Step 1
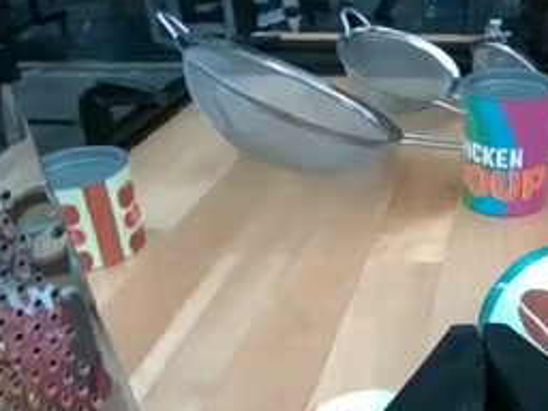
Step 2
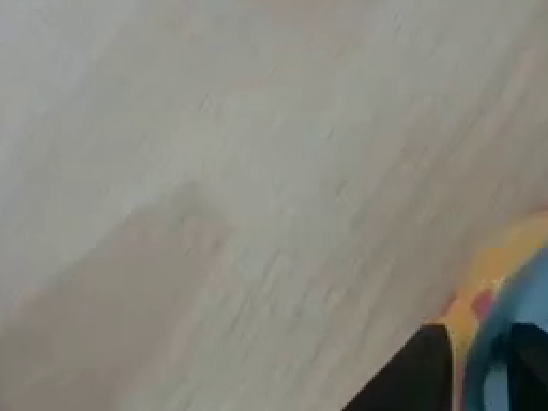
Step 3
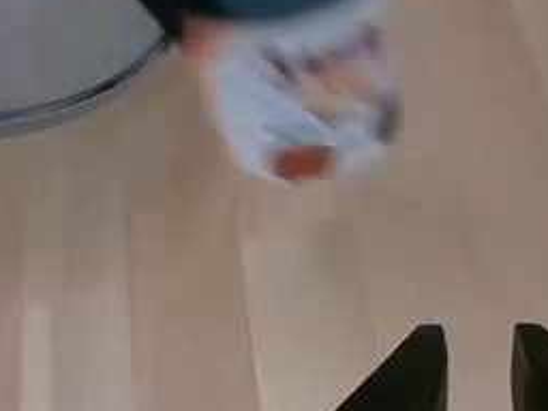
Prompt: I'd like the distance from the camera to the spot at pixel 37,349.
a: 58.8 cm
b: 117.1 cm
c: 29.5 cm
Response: c

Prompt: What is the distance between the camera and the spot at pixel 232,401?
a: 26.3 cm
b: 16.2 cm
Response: a

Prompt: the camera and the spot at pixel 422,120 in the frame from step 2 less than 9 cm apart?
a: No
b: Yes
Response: a

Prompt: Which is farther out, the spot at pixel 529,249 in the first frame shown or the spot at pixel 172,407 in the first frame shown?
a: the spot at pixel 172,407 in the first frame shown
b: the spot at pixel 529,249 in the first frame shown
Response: b

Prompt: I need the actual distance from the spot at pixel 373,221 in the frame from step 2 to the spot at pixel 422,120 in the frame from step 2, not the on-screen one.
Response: 2.1 cm.

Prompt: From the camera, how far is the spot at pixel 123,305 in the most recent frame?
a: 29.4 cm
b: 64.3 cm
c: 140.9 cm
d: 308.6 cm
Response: a

